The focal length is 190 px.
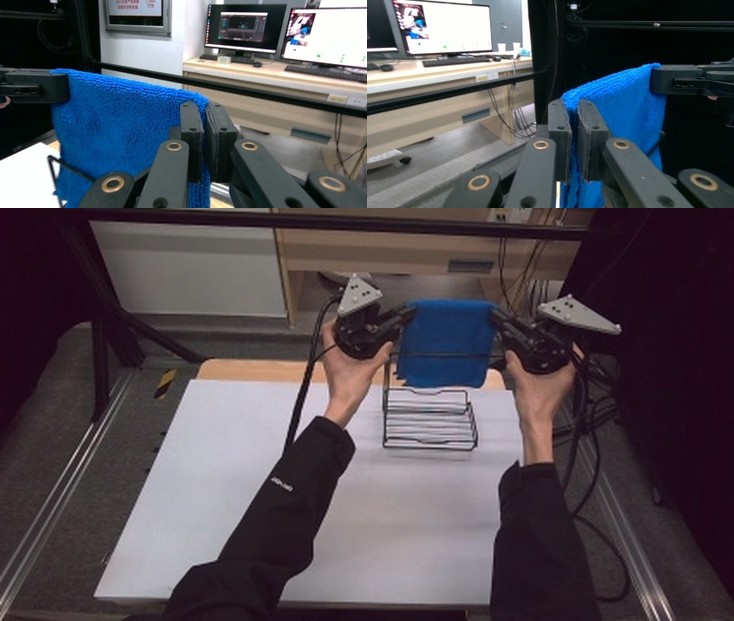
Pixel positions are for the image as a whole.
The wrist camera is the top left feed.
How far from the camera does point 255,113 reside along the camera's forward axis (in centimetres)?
133.8

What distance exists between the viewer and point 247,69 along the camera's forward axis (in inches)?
51.97

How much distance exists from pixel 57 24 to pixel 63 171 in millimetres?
1533

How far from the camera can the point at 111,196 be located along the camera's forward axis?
48 millimetres

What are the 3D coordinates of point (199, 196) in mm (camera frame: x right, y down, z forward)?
(8, 47, 94)

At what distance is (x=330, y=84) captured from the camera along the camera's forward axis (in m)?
1.069

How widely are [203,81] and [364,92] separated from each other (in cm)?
85.9

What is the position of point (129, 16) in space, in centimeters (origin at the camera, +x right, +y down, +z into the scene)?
(-41.6, -68.4, 147.5)

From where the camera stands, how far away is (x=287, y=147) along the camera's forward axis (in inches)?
67.84

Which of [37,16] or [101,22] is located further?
[101,22]

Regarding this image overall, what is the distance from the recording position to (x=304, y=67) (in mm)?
1318

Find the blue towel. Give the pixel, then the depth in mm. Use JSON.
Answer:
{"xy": [120, 130], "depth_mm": 152}

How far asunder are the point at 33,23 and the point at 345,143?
2104 mm

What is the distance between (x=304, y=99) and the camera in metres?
0.856

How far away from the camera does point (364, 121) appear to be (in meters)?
1.052

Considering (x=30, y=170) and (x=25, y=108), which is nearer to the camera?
(x=30, y=170)

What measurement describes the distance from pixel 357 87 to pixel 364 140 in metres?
0.313

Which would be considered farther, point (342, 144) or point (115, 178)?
point (342, 144)
